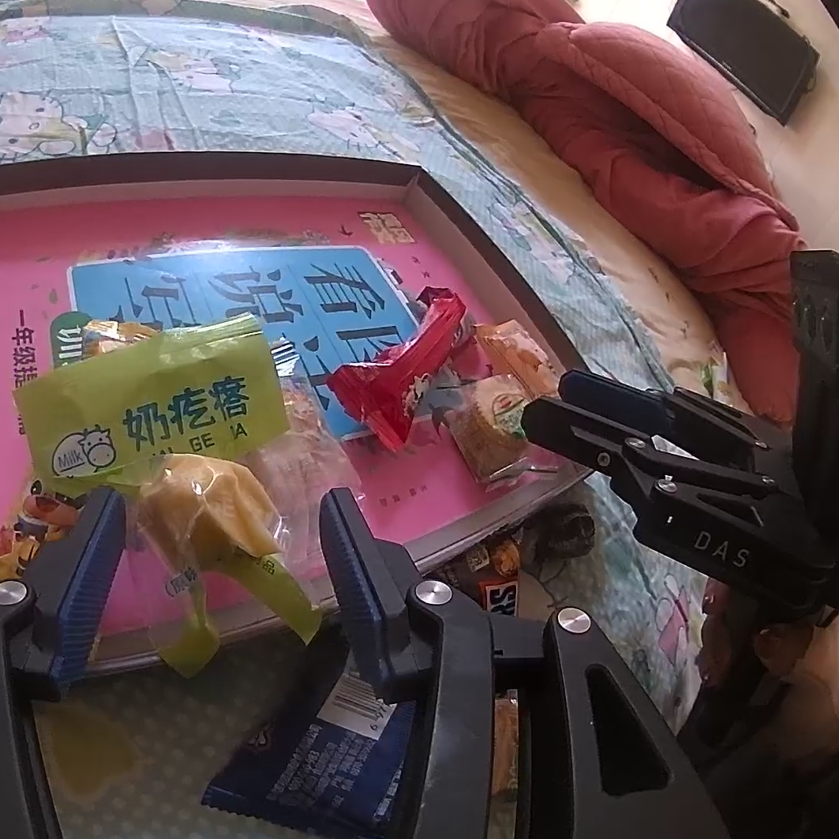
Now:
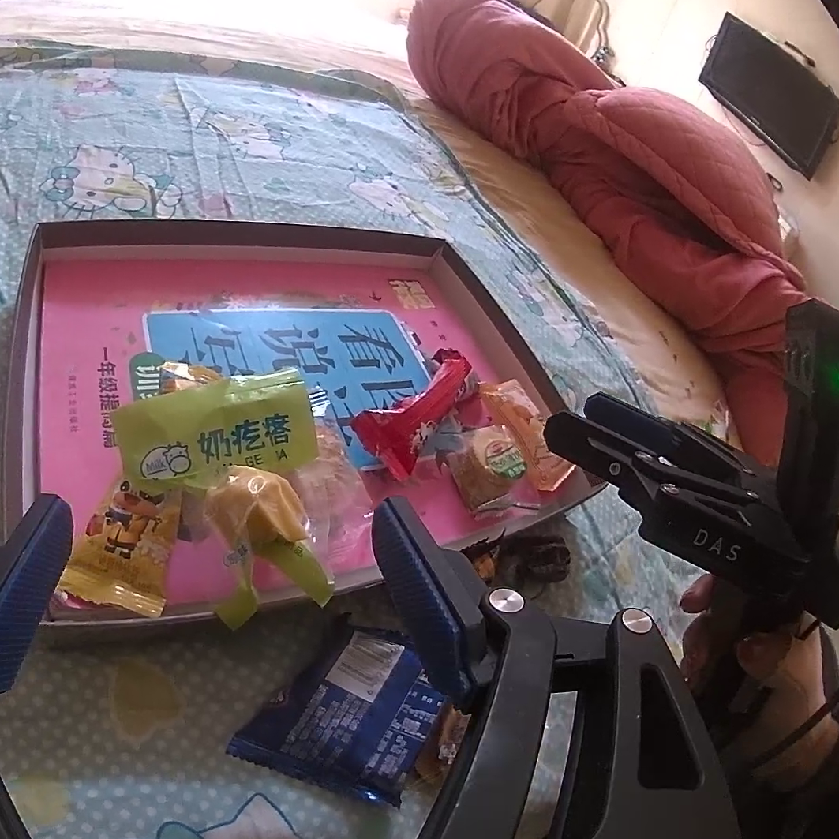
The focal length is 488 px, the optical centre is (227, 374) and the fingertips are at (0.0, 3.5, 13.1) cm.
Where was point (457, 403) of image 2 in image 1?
[452, 350]
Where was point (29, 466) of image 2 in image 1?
out of view
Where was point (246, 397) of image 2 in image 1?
[186, 356]
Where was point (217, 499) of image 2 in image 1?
[152, 502]
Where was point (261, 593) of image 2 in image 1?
[222, 626]
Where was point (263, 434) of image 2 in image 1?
[211, 406]
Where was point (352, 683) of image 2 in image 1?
[351, 719]
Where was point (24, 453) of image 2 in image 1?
out of view
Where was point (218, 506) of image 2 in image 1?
[153, 512]
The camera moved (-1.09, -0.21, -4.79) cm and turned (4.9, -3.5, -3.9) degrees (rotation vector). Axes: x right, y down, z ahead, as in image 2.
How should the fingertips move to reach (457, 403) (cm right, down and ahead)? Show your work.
In image 1: (452, 350)
Lens distortion: too large to triangulate
Depth ≈ 26.7 cm
Right of the camera ≈ 13.7 cm
Down from the camera ≈ 1.7 cm
From the fingertips = (right, down, depth) - fingertips = (13.7, 1.7, 26.7) - (0.0, 3.5, 13.1) = (13.7, -1.8, 13.6) cm
Between the fingers? no
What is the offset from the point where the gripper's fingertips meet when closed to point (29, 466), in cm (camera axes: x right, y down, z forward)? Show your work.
In image 1: out of view, so can't triangulate
Depth ≈ 19.0 cm
Right of the camera ≈ -8.3 cm
Down from the camera ≈ 3.9 cm
From the fingertips = (right, down, depth) - fingertips = (-8.3, 3.9, 19.0) - (0.0, 3.5, 13.1) = (-8.3, 0.4, 5.9) cm
Between the fingers? no
